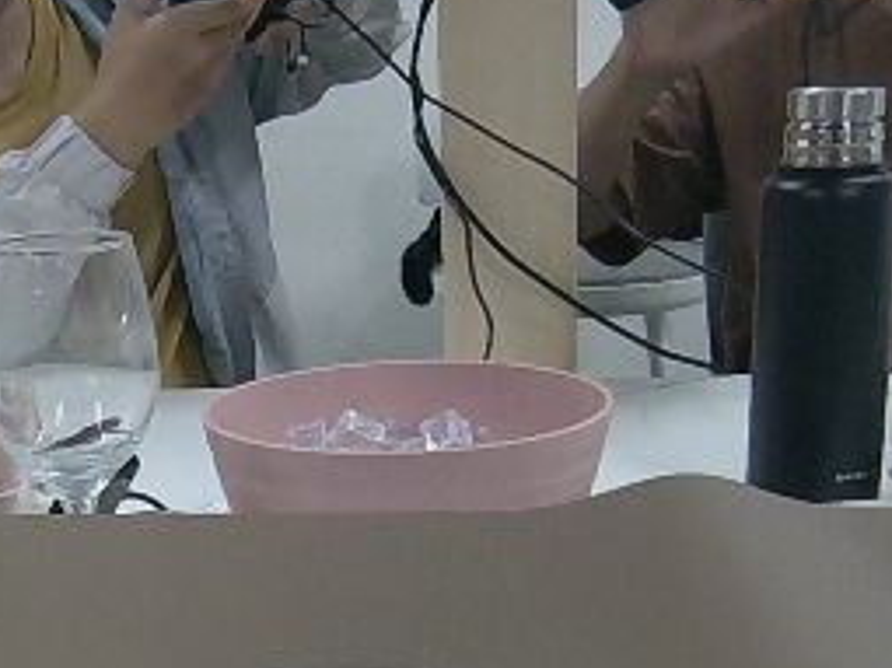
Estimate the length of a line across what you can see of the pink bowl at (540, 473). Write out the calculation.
Physical size ≈ 17.9 cm
Edge pixels: (208, 440), (606, 432)
Size in the image = sqrt((606 - 208)^2 + (440 - 432)^2) = 398 px
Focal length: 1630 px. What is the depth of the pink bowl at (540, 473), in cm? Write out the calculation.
Distance = focal length * physical size / size in the image = 1630 * 17.9 / 398 = 73.3 cm
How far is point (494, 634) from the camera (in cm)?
47.1
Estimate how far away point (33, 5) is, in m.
1.292
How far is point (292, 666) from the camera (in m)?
0.457
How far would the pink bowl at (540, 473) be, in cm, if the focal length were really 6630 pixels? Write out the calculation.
Distance = focal length * physical size / size in the image = 6630 * 17.9 / 398 = 298.2 cm
